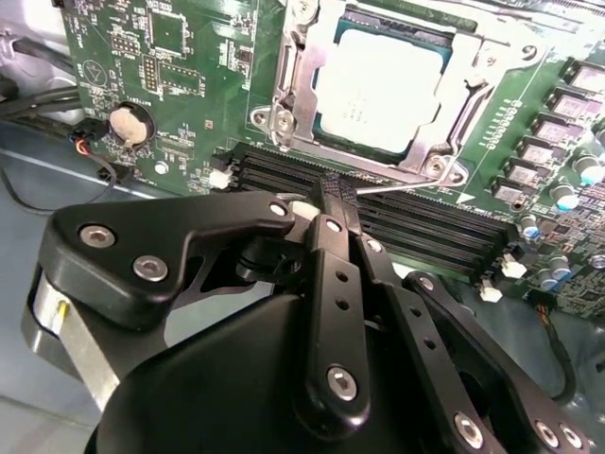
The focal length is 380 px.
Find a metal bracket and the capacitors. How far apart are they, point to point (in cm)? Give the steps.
Metal bracket: at (444, 161), depth ≈ 16.1 cm
Capacitors: at (568, 194), depth ≈ 15.5 cm
Difference in the image plane ≈ 5.2 cm
Depth difference = 16.1 − 15.5 = 0.6 cm
Straight-line distance = √(difference in the image plane² + depth difference²) = √(5.2² + 0.6²) = 5.2 cm
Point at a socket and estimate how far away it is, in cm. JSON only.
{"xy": [285, 103], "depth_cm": 16.1}
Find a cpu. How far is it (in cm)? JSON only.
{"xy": [383, 89], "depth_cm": 14.5}
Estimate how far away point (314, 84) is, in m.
0.151
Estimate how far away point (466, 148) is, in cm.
16.0
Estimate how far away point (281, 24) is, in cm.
14.6
